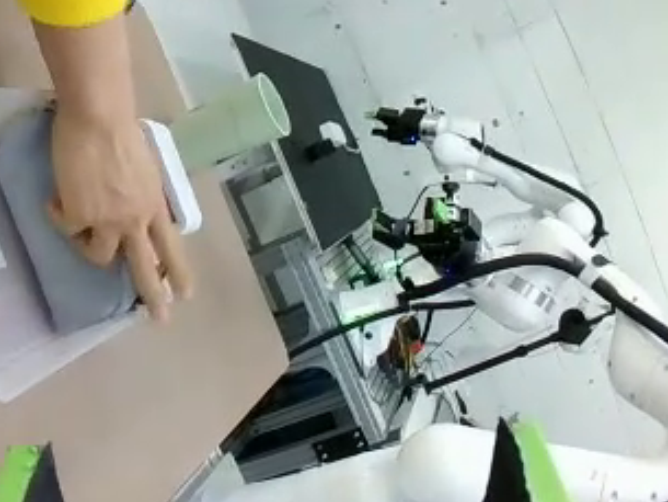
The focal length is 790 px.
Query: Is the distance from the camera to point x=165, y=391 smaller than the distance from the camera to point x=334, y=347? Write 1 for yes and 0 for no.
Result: 1
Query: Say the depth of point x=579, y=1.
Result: 2.89 meters
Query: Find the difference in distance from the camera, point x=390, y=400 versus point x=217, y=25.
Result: 0.44 meters
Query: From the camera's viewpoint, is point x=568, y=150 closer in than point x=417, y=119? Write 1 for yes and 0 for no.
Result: 0
